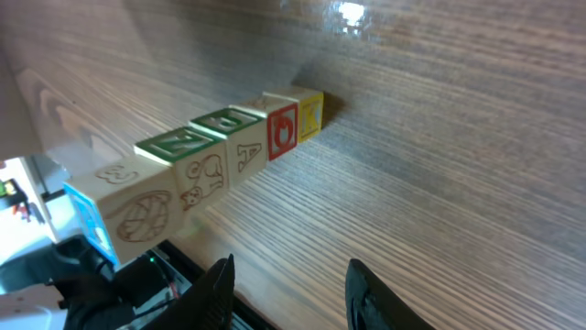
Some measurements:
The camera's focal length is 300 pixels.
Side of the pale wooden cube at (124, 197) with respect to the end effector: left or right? left
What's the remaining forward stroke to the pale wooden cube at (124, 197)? 0.02 meters
